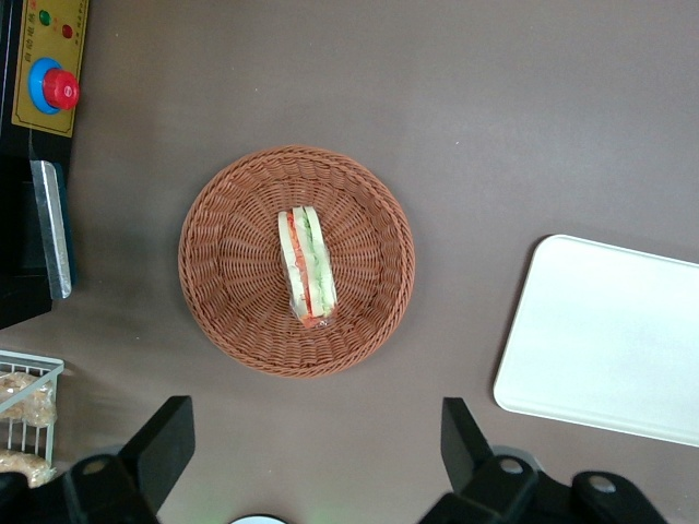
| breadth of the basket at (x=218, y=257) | 12in |
